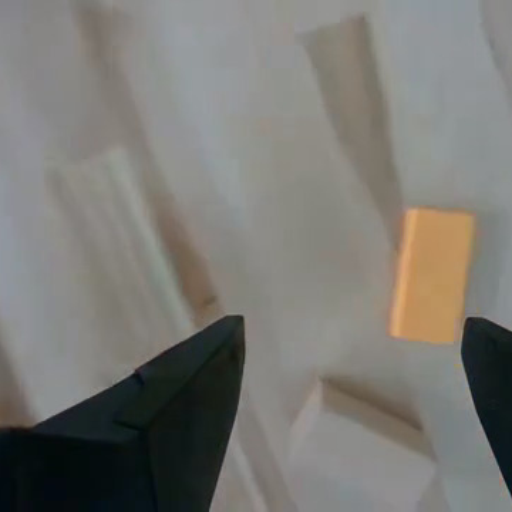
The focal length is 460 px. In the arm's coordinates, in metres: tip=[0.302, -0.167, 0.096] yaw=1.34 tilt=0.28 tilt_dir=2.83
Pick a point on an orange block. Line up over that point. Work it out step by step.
Orange block: at (438, 229)
Spot straight below the gripper: (338, 285)
Error right in the image ≈ 0.044 m
Error up in the image ≈ 0.027 m
Image right, in the arm's axes = (cos(yaw), sin(yaw)) = (cos(1.34), sin(1.34)) = (0.229, 0.973)
Image up, in the arm's axes = (-sin(yaw), cos(yaw)) = (-0.973, 0.229)
Move = error right · image right + error up · image up = 0.044 · (0.229, 0.973) + 0.027 · (-0.973, 0.229) = (-0.016, 0.049) m
New position = tip + move = (0.302, -0.167) + (-0.016, 0.049) = (0.286, -0.118) m
Distance to move = √((-0.016)² + 0.049²) = 0.052 m
Lined up to begin with (within 0.02 m)? 0.052 ≥ 0.02, so no
